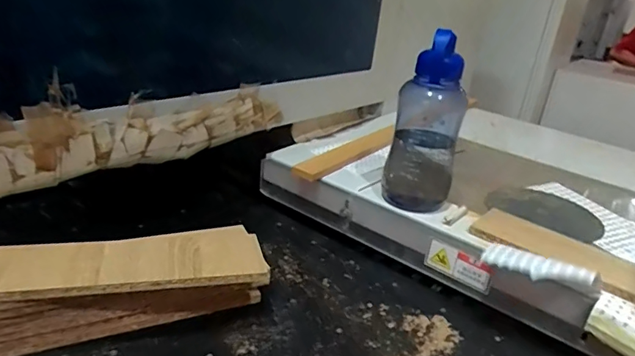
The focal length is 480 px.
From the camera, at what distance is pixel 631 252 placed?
2.284ft

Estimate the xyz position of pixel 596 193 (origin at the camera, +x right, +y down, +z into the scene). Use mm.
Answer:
(539, 30, 932)

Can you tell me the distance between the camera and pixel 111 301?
566mm

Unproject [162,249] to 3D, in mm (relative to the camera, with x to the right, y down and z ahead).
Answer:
(-187, 87, 583)

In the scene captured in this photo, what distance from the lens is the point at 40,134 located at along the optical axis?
0.547m

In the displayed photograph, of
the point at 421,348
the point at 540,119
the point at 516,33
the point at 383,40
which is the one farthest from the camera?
the point at 540,119

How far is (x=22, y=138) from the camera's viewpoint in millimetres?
529

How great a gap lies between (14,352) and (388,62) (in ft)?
2.827

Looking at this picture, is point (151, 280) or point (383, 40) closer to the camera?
point (151, 280)

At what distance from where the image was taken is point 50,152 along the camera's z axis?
57.0 centimetres

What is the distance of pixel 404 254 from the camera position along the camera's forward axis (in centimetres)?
76.0

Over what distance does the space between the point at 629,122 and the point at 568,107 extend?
0.769ft

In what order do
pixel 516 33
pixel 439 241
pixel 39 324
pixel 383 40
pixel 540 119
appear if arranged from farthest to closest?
pixel 540 119, pixel 516 33, pixel 383 40, pixel 439 241, pixel 39 324

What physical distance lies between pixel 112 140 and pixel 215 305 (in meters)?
0.255

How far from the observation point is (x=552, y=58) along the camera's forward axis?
1922 mm

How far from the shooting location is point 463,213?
74.3cm

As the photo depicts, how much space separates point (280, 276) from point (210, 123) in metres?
0.259

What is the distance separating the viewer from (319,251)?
2.663ft

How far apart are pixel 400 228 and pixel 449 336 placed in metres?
0.173

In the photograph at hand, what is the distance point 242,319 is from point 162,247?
0.144 meters

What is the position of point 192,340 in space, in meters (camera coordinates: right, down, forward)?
(-0.154, 0.200, 0.593)

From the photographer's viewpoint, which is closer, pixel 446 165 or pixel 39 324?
pixel 39 324
